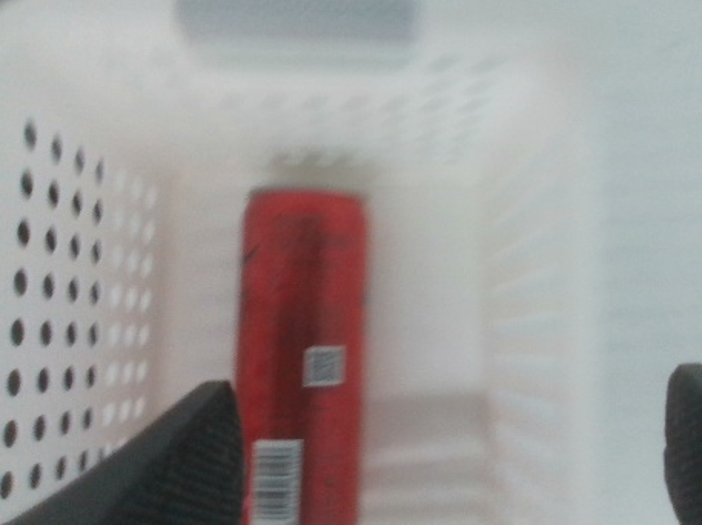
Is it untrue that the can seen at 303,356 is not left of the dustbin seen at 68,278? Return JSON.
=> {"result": "no"}
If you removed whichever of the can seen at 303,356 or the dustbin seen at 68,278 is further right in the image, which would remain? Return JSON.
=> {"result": "the dustbin"}
